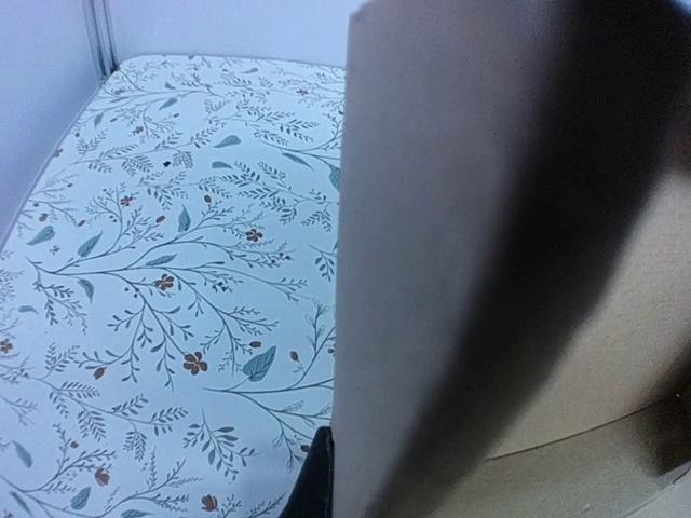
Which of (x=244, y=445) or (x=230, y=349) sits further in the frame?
(x=230, y=349)

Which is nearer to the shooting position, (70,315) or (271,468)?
(271,468)

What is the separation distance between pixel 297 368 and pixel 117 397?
0.142 metres

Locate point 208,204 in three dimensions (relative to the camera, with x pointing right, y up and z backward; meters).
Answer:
(-0.128, 0.047, -0.337)

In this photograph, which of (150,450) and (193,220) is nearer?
(150,450)

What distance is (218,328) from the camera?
0.897 feet

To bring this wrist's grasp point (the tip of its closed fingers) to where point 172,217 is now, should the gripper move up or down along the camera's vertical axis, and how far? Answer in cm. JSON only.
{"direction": "up", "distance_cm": 8.7}

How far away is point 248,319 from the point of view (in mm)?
283

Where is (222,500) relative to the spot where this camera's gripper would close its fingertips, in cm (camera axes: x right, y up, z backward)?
(-8.2, -11.6, -11.1)

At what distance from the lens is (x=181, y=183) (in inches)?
13.57

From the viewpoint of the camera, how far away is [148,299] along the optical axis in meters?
0.273

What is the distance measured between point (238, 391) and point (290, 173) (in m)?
0.226

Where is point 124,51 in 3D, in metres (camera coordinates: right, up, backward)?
(-0.354, 0.330, -0.465)

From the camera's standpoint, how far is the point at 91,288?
266 millimetres

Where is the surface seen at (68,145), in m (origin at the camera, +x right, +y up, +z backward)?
(-0.330, 0.131, -0.346)

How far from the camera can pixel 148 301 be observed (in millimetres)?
272

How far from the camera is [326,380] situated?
26.8 cm

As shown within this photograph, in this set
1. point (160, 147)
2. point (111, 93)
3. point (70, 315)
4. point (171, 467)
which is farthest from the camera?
point (111, 93)

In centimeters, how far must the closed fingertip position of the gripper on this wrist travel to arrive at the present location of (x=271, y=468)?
17.1

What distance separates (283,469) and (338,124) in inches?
16.69

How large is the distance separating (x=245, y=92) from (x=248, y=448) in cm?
41.9

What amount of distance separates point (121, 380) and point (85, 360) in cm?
3.6

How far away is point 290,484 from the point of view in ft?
0.225

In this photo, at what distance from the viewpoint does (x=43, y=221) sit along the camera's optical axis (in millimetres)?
287

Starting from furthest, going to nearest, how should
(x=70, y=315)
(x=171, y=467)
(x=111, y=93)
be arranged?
1. (x=111, y=93)
2. (x=70, y=315)
3. (x=171, y=467)

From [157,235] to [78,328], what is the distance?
0.362 feet
